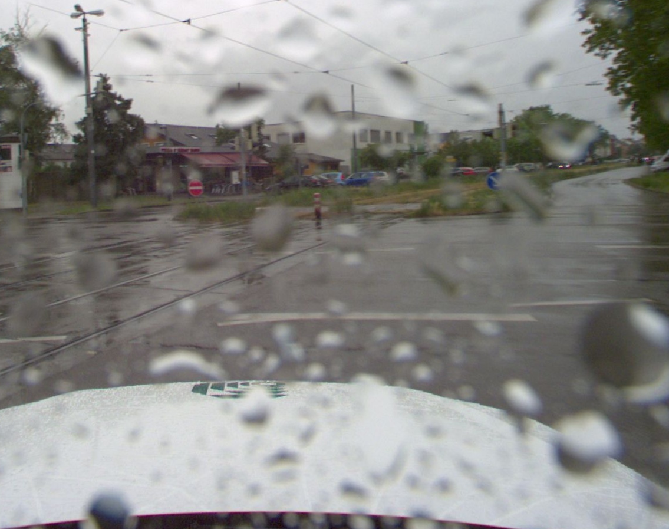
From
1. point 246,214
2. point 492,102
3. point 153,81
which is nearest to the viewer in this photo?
point 492,102

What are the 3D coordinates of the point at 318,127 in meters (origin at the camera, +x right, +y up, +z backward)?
(-2.46, 18.14, -76.23)

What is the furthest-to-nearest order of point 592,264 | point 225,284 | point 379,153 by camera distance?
point 379,153
point 592,264
point 225,284

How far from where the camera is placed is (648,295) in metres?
6.86

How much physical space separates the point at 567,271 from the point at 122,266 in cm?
675

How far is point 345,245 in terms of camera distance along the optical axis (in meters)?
11.6

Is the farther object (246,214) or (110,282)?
(246,214)

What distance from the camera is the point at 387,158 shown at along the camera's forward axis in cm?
6051

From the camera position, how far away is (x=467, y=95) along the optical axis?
734 inches

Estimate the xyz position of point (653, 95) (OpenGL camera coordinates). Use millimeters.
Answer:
(19307, 10613, -38404)

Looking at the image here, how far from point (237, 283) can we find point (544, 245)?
5.52m

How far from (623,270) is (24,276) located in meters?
8.64

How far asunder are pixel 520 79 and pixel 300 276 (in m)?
13.0

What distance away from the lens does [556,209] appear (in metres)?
18.6

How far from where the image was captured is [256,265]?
9439 millimetres

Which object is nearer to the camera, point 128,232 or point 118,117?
point 128,232

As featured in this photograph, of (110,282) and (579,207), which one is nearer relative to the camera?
(110,282)

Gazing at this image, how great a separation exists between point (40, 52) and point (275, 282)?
3633 cm

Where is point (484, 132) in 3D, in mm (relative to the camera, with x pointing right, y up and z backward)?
(4594, 4158, -18836)

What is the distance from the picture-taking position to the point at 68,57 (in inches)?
1380

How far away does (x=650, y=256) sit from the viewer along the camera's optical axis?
9.42m

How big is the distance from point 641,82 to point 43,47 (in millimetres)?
39762

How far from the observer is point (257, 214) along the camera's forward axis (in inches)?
801
